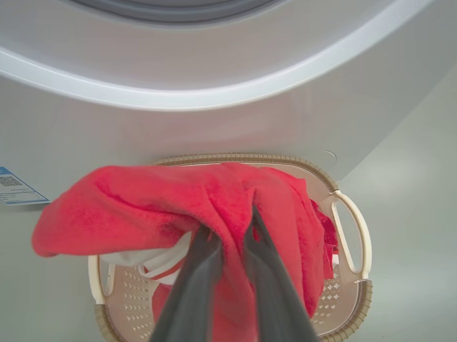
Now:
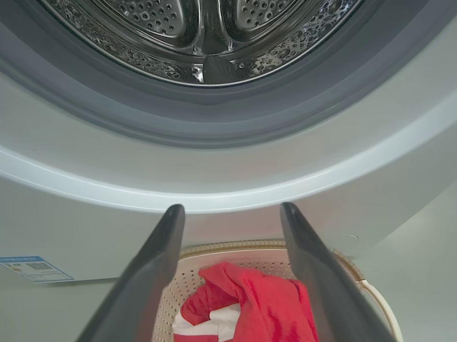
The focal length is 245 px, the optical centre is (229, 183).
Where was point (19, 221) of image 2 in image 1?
out of view
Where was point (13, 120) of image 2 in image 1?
out of view
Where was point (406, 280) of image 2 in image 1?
[382, 210]
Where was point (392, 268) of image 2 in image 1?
[370, 199]
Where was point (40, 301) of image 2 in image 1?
[15, 221]
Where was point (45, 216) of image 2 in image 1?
[0, 112]
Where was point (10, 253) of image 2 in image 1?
out of view
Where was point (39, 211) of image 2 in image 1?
out of view
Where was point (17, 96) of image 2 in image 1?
out of view
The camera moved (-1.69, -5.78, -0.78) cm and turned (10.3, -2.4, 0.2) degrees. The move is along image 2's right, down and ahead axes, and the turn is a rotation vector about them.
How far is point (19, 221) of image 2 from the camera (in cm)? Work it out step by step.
In image 1: out of view, so can't triangulate
Depth ~ 23.9 cm
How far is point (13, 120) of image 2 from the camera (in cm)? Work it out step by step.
In image 1: out of view, so can't triangulate
Depth ~ 18.1 cm
